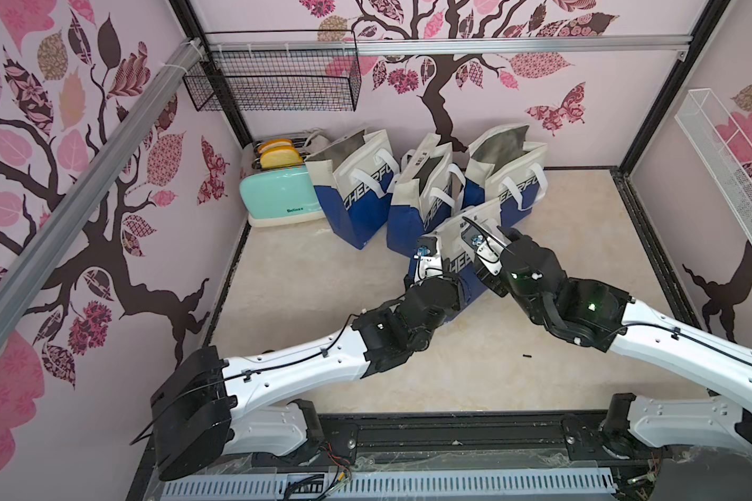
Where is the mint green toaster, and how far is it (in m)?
(269, 196), 0.997 m
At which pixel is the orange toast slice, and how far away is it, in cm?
(269, 143), 102.6 cm
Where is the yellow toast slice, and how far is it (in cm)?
(276, 157), 99.7 cm
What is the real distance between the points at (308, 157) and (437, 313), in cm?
50.3
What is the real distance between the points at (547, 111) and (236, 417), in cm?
103.3
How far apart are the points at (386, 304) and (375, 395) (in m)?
0.328
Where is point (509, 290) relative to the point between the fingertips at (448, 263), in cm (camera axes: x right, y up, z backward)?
8.4, -1.5, 17.9
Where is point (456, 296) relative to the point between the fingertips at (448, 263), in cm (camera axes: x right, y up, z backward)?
0.1, -2.1, 19.8
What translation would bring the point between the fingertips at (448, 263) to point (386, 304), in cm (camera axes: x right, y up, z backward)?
-10.8, -4.1, 16.6
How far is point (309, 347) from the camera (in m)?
0.502
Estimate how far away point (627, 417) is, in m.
0.643
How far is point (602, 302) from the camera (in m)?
0.498
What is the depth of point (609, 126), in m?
1.162
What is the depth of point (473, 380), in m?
0.832
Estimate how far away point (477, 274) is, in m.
0.644
